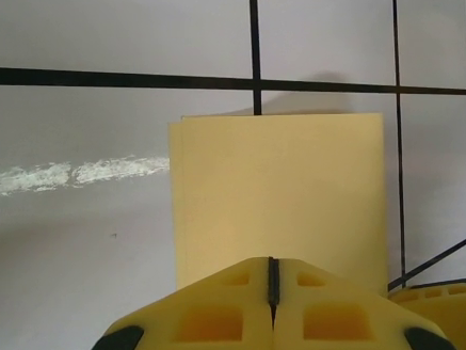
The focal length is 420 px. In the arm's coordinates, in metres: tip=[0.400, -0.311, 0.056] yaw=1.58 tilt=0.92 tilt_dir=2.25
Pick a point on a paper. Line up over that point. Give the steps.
Paper: at (274, 188)
Where the gripper would land: (165, 247)
Offset right in the picture ≈ 0.045 m
Offset up in the picture ≈ 0.015 m
Picture right, in the arm's axes = (cos(yaw), sin(yaw)) = (cos(1.58), sin(1.58)) = (-0.009, 1.000)
Picture up, in the arm's axes = (-sin(yaw), cos(yaw)) = (-1.000, -0.009)
Move = offset right · picture right + offset up · picture up = 0.045 · (-0.009, 1.000) + 0.015 · (-1.000, -0.009) = (-0.015, 0.045) m
New position = tip + move = (0.400, -0.311) + (-0.015, 0.045) = (0.385, -0.266) m
Distance to move = √((-0.015)² + 0.045²) = 0.047 m
Lined up already (within 0.02 m)? 0.047 ≥ 0.02, so no
